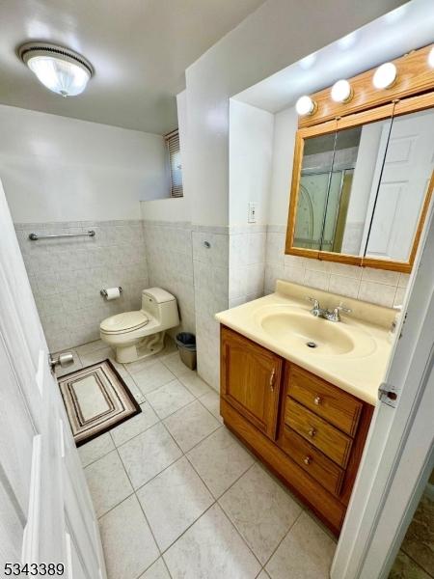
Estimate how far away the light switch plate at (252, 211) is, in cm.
149.0
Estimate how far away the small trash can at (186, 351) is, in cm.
218.9
